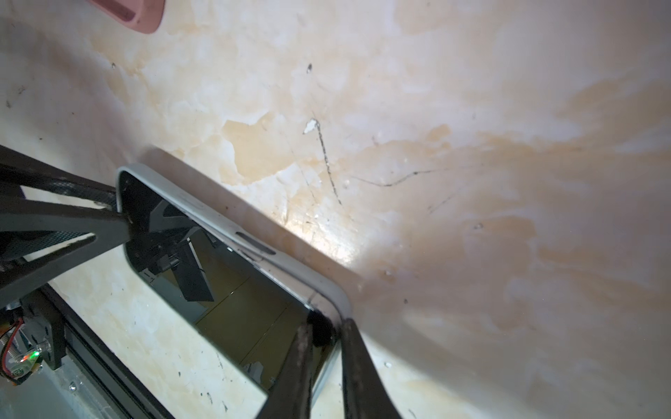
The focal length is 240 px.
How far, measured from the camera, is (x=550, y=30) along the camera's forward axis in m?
0.065

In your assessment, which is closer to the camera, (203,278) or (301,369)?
(301,369)

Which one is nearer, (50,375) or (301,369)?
(301,369)

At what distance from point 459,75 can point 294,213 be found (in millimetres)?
79

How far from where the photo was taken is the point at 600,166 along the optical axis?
6.5cm

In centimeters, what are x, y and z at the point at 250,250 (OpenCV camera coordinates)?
(-3.4, 2.2, 10.6)

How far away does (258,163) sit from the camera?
4.43 inches

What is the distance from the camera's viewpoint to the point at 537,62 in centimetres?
6.7

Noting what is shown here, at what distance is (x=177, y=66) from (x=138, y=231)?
94 mm

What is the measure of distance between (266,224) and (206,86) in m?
0.072

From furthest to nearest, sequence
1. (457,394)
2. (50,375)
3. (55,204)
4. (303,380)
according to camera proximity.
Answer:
1. (50,375)
2. (55,204)
3. (457,394)
4. (303,380)

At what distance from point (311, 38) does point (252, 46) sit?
0.095 ft

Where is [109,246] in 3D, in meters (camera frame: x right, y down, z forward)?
(-0.122, 0.025, 0.133)

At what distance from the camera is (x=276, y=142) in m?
0.107

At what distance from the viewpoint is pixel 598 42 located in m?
0.061

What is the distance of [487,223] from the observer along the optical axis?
7.8cm

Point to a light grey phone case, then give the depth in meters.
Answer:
[254,250], 0.106 meters

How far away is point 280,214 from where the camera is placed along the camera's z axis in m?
0.112
